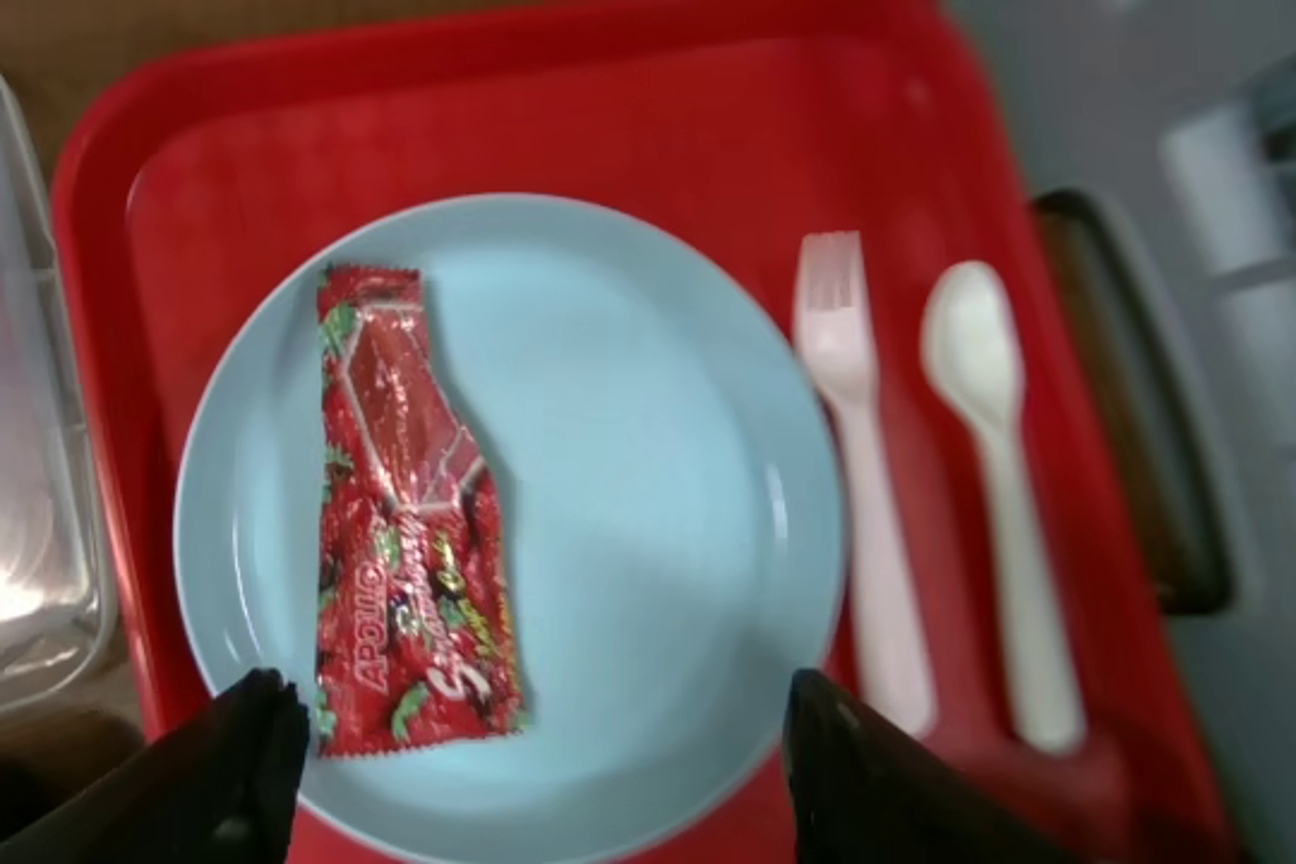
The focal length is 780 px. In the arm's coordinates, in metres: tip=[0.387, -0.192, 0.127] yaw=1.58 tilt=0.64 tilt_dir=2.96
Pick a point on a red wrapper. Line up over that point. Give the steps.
Red wrapper: at (416, 644)
Where the gripper would land: (476, 631)
Error right in the image ≈ -0.016 m
Error up in the image ≈ -0.003 m
Image right, in the arm's axes = (cos(yaw), sin(yaw)) = (cos(1.58), sin(1.58)) = (-0.009, 1.000)
Image up, in the arm's axes = (-sin(yaw), cos(yaw)) = (-1.000, -0.009)
Move = error right · image right + error up · image up = -0.016 · (-0.009, 1.000) + (-0.003) · (-1.000, -0.009) = (0.003, -0.016) m
Target = tip + move = (0.387, -0.192) + (0.003, -0.016) = (0.390, -0.208) m
Length of the move = √(0.003² + (-0.016)²) = 0.016 m
Lined up already (within 0.02 m)? 0.016 < 0.02, so yes
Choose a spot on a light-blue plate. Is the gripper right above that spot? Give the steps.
Light-blue plate: at (620, 373)
Where the gripper would land: (476, 631)
Error right in the image ≈ 0.043 m
Error up in the image ≈ 0.078 m
Image right, in the arm's axes = (cos(yaw), sin(yaw)) = (cos(1.58), sin(1.58)) = (-0.009, 1.000)
Image up, in the arm's axes = (-sin(yaw), cos(yaw)) = (-1.000, -0.009)
Move = error right · image right + error up · image up = 0.043 · (-0.009, 1.000) + 0.078 · (-1.000, -0.009) = (-0.078, 0.042) m
Target = tip + move = (0.387, -0.192) + (-0.078, 0.042) = (0.309, -0.150) m
Length of the move = √((-0.078)² + 0.042²) = 0.089 m
Lined up (within 0.02 m)? 0.089 ≥ 0.02, so no
